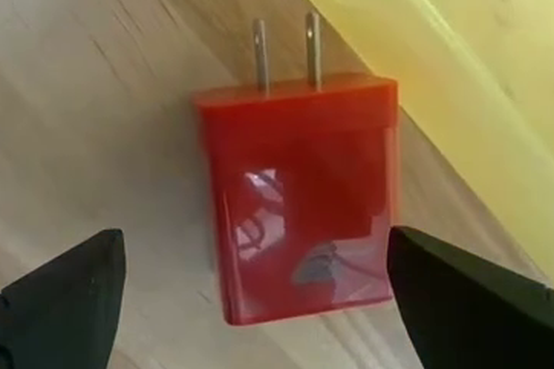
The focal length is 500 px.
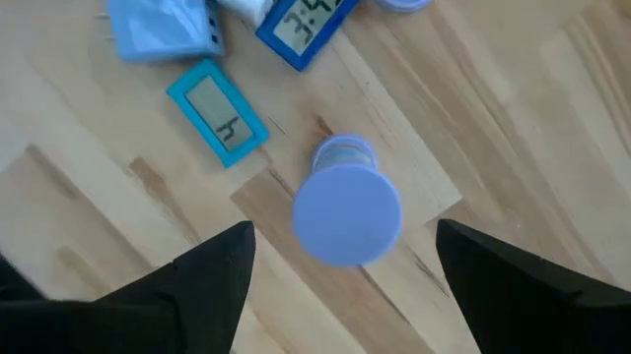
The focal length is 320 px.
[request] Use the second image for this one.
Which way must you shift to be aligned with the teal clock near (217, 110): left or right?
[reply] left
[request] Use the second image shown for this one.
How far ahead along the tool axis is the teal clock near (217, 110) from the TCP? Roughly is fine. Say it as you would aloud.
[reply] eleven centimetres
